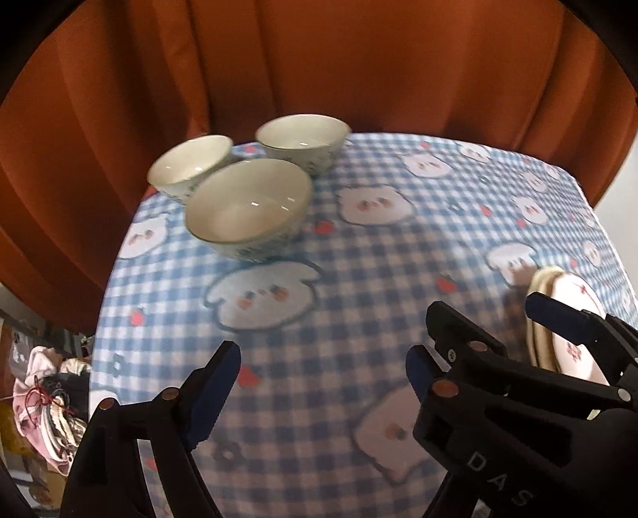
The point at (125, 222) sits 38.8 centimeters from the camera.
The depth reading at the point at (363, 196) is 31.5 centimeters.
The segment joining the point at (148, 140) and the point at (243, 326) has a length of 43.4 centimeters.
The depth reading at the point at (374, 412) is 18.0 centimeters.
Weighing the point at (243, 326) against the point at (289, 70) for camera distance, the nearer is the point at (243, 326).
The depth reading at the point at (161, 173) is 27.1 centimeters.
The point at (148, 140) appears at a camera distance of 33.7 centimeters.
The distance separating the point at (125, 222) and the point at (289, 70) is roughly 43.5 centimeters.
